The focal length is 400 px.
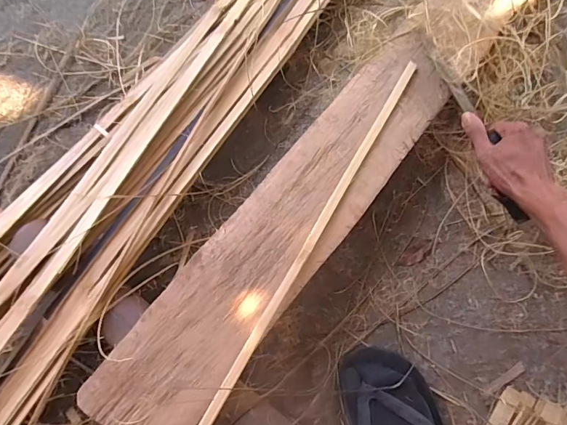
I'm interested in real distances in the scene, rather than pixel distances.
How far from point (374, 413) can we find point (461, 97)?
430mm

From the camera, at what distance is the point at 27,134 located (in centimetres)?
65.6

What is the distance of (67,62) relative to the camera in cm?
68.0

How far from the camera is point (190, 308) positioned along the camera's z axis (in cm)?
46.9

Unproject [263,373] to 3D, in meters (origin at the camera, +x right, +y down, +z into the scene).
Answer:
(-0.027, 0.223, 0.556)

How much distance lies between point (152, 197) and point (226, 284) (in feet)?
0.538

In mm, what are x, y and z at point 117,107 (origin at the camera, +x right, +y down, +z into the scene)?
(-251, -158, 627)

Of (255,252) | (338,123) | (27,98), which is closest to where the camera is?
(255,252)

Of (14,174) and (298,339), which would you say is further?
(14,174)

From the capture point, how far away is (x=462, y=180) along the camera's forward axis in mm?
605

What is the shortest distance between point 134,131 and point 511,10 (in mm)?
577

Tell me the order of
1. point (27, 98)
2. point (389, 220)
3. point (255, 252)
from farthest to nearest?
point (27, 98)
point (389, 220)
point (255, 252)

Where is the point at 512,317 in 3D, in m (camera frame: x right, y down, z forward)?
(0.328, 0.150, 0.565)

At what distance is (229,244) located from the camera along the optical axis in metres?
0.490

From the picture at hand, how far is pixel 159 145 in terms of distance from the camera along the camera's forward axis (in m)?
0.572

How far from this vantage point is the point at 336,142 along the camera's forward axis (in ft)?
1.767

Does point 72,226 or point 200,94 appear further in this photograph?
point 200,94

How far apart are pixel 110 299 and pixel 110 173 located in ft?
0.550

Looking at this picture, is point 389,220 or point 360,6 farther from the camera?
point 360,6

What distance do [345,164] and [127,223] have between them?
0.968ft

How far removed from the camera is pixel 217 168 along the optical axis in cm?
63.1

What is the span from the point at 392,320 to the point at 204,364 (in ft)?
0.876

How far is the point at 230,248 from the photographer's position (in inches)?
19.23
